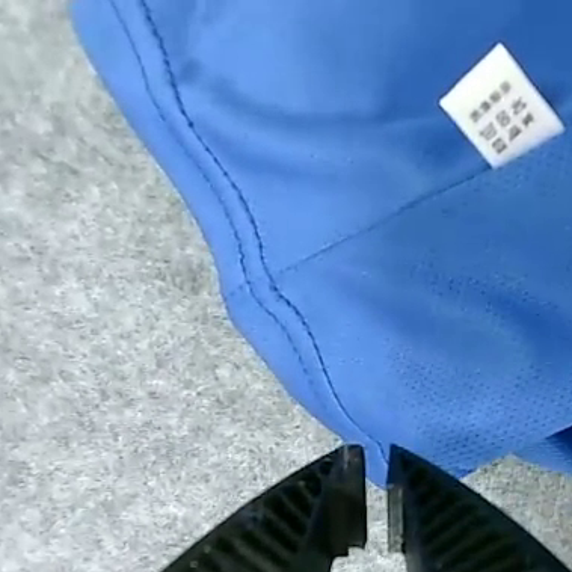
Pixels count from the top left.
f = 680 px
**Question:** Tell me how far into the scene the white tag sits, measured from the camera.
**Answer:** The white tag has a depth from the camera of 15.1 cm.

**Question:** Tell me if the white tag is wider than 4 cm.
**Answer:** no

